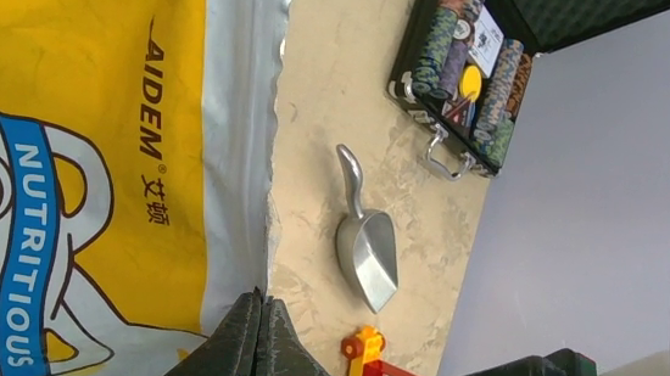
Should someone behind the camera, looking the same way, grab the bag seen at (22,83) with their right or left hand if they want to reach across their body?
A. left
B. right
B.

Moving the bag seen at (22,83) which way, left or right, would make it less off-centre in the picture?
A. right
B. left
A.

